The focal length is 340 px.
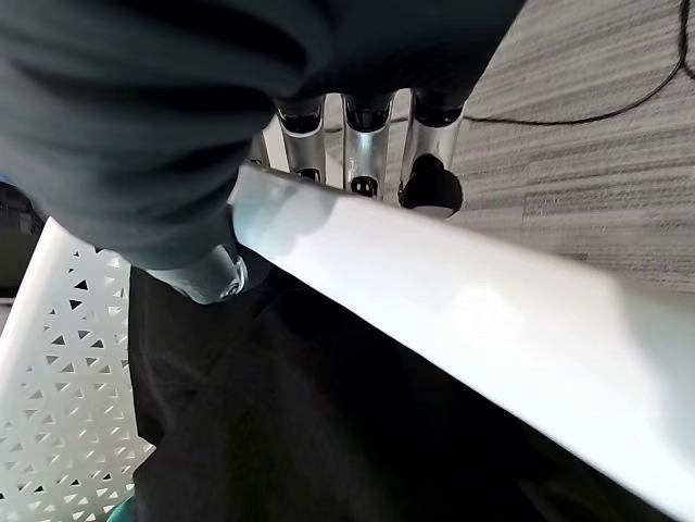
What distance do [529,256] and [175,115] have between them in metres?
0.074

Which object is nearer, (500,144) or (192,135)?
(192,135)

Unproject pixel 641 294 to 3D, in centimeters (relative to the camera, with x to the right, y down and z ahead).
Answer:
(6.0, 0.3, 6.6)

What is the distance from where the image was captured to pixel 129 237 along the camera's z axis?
2.84 inches

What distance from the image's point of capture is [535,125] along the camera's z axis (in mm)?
611

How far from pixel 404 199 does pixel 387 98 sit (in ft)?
0.111

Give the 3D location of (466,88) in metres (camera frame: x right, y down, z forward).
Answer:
(0.038, -0.053, 0.096)

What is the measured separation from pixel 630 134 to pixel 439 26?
0.635 m

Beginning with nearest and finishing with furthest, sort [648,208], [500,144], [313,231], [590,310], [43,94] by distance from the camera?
1. [43,94]
2. [590,310]
3. [313,231]
4. [648,208]
5. [500,144]

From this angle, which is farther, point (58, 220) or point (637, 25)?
point (637, 25)

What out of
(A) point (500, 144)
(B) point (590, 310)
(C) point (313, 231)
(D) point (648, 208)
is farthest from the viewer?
(A) point (500, 144)

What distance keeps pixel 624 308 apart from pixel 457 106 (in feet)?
0.254

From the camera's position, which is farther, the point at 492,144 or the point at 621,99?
the point at 492,144

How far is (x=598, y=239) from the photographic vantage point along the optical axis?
52.1cm

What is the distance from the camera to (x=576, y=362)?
0.061 m

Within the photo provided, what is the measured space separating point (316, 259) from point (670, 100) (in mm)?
666

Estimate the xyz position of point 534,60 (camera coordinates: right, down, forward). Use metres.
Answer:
(0.374, -0.395, 0.626)

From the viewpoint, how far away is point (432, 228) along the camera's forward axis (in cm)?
8.1

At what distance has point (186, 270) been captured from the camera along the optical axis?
94 millimetres

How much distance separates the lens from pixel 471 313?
7.2 centimetres

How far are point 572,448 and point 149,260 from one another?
0.319 feet

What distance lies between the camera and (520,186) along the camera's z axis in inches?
24.27

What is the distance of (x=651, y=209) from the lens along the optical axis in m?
0.481
